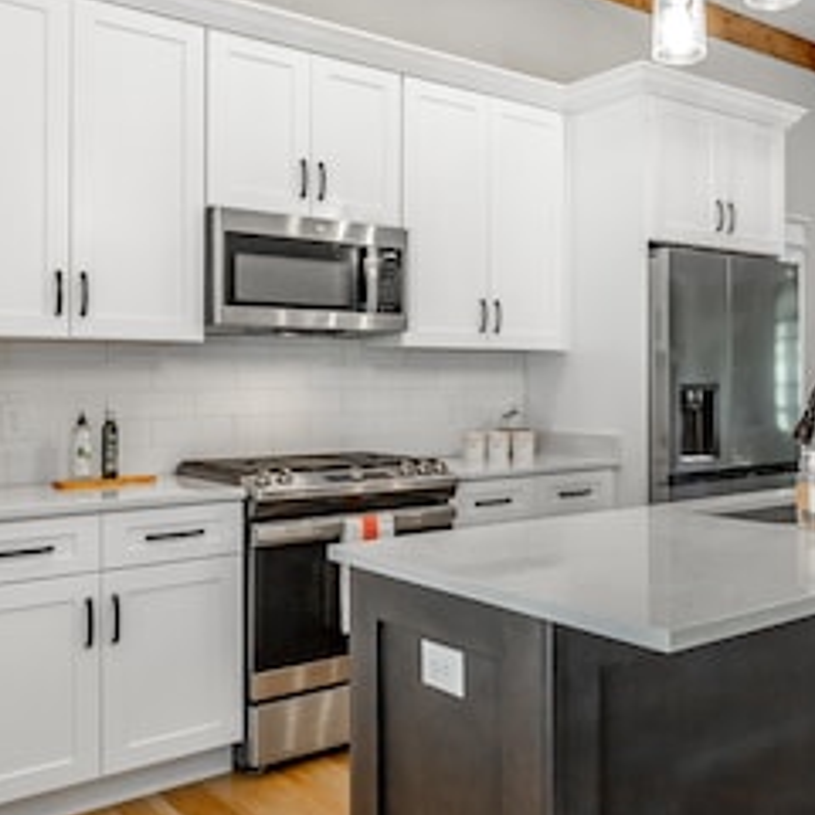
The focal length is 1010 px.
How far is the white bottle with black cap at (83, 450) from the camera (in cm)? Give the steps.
Edges: (84, 411), (83, 481)
Actual size ≈ 22.6 cm
Size in the image = √((84 - 83)² + (481 - 411)²) = 70 px
Depth = focal length · actual size / size in the image = 1010 · 22.6 / 70 = 326.1 cm
